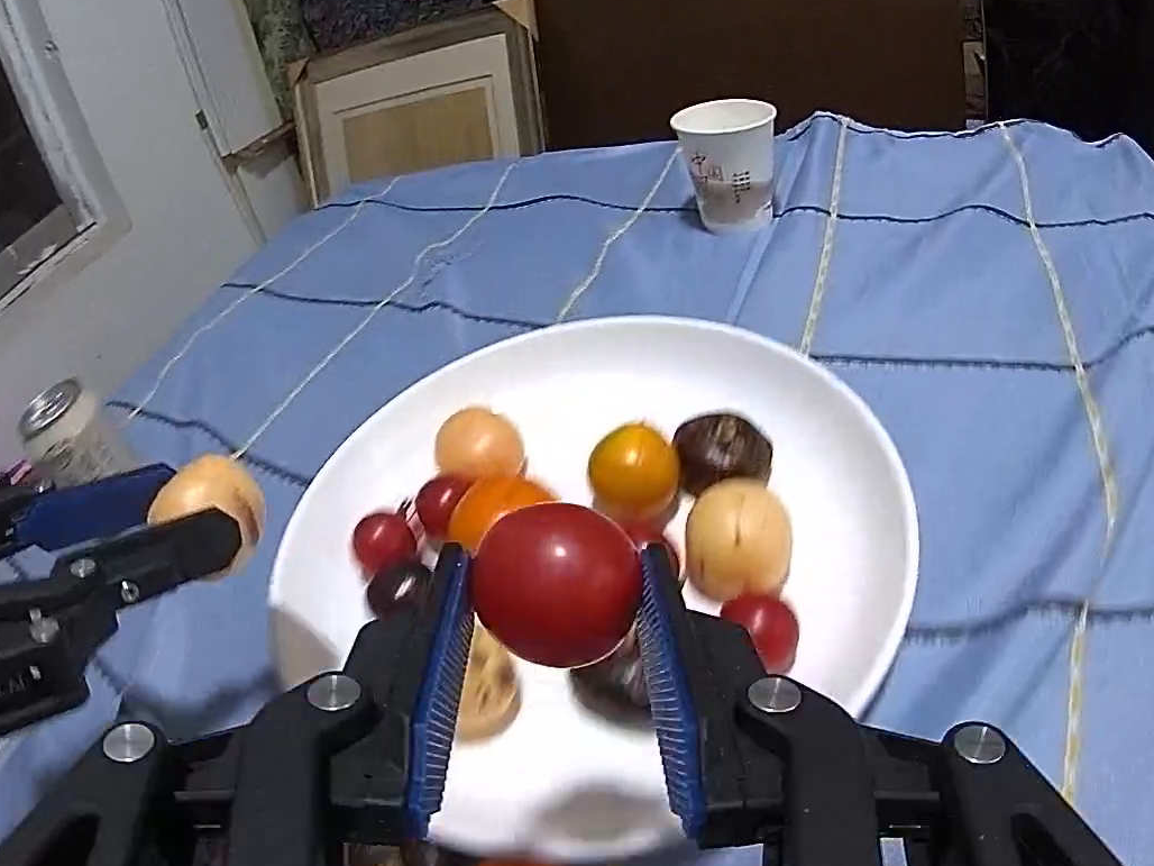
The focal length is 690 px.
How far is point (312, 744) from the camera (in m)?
0.07
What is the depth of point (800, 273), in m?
0.42
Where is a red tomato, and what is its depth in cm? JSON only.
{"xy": [559, 599], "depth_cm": 10.8}
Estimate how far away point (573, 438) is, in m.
0.34
